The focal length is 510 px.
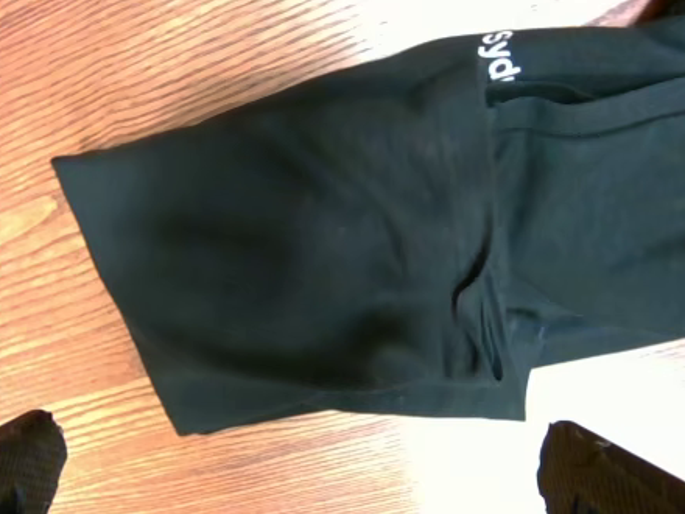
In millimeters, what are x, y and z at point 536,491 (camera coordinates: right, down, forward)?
(120, 145, 321)

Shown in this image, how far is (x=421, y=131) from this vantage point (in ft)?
0.776

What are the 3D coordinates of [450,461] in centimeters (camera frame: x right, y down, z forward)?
(6.6, 12.6, 31.6)

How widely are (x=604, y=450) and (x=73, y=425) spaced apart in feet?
1.087

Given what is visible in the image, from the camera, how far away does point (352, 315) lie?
276 mm

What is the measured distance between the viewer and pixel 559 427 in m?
0.094

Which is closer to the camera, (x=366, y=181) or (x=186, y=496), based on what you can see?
(x=366, y=181)

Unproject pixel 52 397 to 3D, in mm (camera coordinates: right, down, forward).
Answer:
(-188, 91, 312)

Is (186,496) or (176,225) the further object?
(186,496)

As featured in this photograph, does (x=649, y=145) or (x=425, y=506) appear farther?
(x=425, y=506)

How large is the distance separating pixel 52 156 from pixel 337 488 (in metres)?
0.263

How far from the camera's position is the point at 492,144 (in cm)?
24.1

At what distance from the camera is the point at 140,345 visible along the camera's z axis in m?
0.290

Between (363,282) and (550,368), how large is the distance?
4.72 inches

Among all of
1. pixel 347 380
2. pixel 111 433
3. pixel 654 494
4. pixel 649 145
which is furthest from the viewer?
pixel 111 433

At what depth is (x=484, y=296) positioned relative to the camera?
0.263m

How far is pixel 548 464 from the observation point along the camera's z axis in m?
0.097

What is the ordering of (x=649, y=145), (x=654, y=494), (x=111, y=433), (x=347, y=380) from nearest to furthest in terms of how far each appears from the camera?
(x=654, y=494) < (x=649, y=145) < (x=347, y=380) < (x=111, y=433)

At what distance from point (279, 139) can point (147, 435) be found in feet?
0.690

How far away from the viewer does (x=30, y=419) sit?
83 mm

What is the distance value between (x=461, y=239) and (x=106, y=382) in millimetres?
231

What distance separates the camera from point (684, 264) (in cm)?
25.4

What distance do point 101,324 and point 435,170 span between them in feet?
0.695
